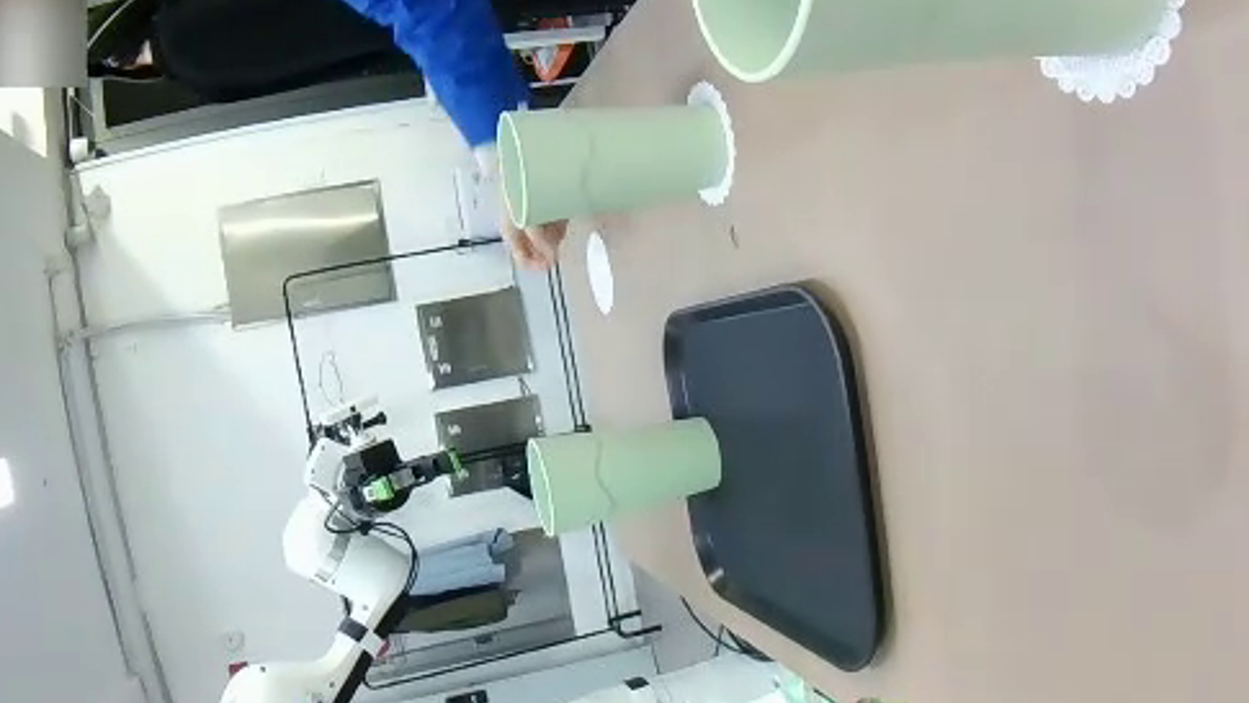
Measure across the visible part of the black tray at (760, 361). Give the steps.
Actual size ≈ 26.4 cm
Opposite edges: (748, 294), (806, 647)
Apparent size = √((806 − 748)² + (647 − 294)²) = 358 px
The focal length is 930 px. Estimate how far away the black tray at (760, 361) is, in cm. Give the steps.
Distance = focal length × actual size / apparent size = 930 × 26.4 / 358 = 68.6 cm
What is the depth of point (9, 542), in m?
2.976
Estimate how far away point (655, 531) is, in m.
1.078
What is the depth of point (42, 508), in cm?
333.0
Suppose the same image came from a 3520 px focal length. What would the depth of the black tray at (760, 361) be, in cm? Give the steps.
Distance = focal length × actual size / apparent size = 3520 × 26.4 / 358 = 259.6 cm
